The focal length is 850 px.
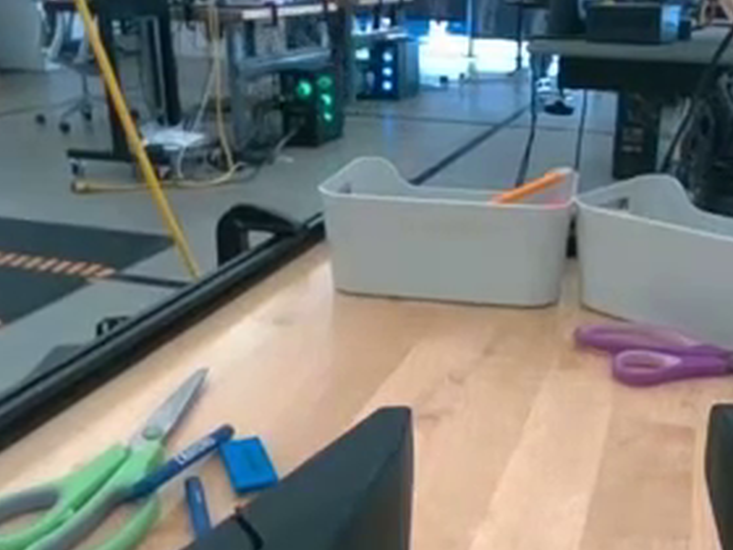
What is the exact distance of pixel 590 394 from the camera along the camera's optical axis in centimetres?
50.0

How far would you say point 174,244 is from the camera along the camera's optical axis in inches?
139.06

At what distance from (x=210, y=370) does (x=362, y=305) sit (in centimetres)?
13.8

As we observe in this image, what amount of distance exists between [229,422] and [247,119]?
440.9cm

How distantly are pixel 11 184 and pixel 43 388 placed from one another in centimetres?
426.3

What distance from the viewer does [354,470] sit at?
85 millimetres

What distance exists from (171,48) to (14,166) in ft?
3.60

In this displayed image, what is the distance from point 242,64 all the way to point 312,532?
479.5 centimetres

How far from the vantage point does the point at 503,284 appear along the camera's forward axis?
62.3 centimetres

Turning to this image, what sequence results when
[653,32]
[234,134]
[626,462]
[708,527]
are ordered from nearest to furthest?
[708,527], [626,462], [653,32], [234,134]

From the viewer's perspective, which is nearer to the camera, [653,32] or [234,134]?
[653,32]

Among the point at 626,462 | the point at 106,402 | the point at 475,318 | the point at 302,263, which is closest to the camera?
the point at 626,462

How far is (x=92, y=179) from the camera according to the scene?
454.4 cm

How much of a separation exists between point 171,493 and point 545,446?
7.53 inches

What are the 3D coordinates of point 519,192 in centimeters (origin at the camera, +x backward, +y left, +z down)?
(-68.8, -12.7, -6.7)

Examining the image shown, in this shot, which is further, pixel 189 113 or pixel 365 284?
pixel 189 113

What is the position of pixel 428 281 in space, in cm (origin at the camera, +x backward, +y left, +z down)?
(-64.1, -4.8, 0.5)

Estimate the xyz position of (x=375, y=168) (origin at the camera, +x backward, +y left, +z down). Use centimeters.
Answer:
(-74.9, -1.1, -9.2)

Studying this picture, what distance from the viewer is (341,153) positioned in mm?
4716

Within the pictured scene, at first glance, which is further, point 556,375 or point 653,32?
point 653,32

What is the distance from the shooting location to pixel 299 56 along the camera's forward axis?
4912 mm

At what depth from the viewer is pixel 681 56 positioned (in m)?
1.09

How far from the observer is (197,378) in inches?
20.76
